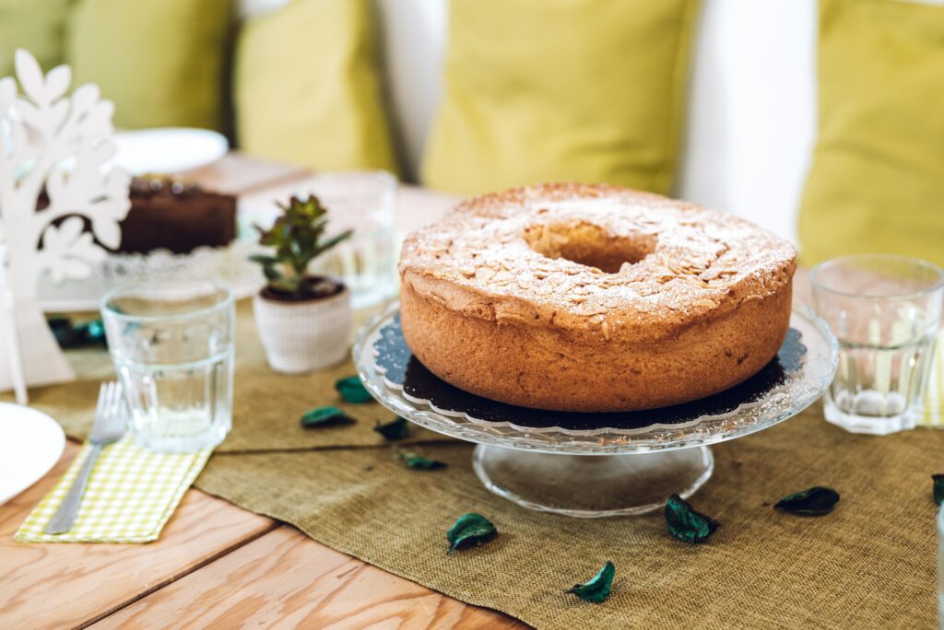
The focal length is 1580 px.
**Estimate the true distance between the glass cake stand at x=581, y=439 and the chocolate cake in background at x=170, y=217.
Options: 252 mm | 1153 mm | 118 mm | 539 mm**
539 mm

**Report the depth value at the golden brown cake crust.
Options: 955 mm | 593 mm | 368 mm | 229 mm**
955 mm

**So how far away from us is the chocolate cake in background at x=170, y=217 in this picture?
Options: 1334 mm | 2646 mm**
1334 mm

